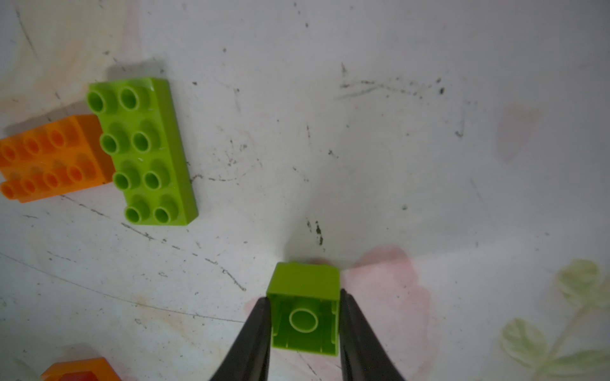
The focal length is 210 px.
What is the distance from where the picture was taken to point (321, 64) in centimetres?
8.4

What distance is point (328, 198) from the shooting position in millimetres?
100

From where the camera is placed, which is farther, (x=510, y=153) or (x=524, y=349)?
(x=524, y=349)

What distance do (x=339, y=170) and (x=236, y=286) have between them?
88mm

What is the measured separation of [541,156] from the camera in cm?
8.1

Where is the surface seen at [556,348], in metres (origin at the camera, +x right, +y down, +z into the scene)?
(0.126, 0.075, 0.106)

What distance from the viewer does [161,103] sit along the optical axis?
3.58 inches

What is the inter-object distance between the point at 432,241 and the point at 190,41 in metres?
0.134

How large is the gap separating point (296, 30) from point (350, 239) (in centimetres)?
8.7

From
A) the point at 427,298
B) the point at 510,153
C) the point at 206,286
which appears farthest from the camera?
the point at 206,286

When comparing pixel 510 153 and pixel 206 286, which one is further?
pixel 206 286

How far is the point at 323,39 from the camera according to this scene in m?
0.081

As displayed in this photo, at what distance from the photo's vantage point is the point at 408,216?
0.318 ft

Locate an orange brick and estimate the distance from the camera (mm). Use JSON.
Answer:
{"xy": [49, 158], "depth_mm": 104}

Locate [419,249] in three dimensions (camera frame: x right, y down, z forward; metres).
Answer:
(0.055, 0.028, 0.101)

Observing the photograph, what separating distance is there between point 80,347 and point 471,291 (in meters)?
0.280

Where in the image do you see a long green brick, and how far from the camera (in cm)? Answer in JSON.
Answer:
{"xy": [145, 152], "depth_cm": 9.1}

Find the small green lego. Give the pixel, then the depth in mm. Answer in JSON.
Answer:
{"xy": [304, 310], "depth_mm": 93}

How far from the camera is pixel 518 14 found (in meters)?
0.070

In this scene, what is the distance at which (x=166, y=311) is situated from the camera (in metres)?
0.143
